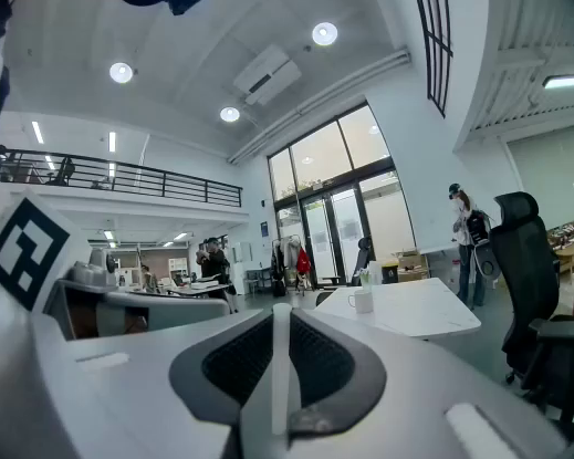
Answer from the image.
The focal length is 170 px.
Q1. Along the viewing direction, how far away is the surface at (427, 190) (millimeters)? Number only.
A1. 2521

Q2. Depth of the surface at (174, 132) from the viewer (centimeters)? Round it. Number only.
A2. 402

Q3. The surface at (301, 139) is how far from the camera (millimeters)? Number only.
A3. 4638

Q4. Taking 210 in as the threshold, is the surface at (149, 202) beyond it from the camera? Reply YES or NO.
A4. NO

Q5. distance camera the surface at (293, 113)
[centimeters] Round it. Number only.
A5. 392

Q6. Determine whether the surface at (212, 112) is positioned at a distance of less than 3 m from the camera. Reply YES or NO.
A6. NO

